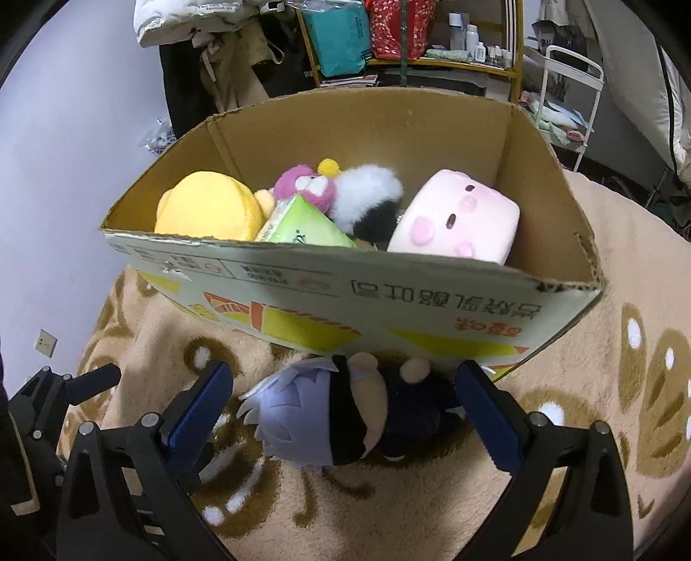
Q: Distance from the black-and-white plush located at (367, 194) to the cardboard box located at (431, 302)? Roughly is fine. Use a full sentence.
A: Going straight from the cardboard box located at (431, 302) to the black-and-white plush located at (367, 194) covers 125 millimeters.
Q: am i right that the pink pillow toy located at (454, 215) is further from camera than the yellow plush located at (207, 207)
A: nope
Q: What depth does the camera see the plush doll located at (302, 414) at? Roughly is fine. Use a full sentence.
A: The plush doll located at (302, 414) lies at roughly 101 millimeters from the camera.
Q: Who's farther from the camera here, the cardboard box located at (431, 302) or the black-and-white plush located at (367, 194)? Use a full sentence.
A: As for the cardboard box located at (431, 302) and the black-and-white plush located at (367, 194), the farther away is the black-and-white plush.
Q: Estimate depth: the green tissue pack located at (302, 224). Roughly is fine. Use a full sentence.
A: The distance from the camera to the green tissue pack located at (302, 224) comes out to 119 millimeters.
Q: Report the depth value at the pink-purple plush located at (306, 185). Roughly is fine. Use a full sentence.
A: The distance between the lens and the pink-purple plush located at (306, 185) is 175 millimeters.
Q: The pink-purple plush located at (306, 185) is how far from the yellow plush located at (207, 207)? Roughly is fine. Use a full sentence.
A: The distance from the yellow plush located at (207, 207) to the pink-purple plush located at (306, 185) is 71 millimeters.
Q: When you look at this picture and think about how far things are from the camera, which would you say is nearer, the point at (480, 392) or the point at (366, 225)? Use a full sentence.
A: In this photo, of the point at (480, 392) and the point at (366, 225), the one closer to the camera is the point at (480, 392).
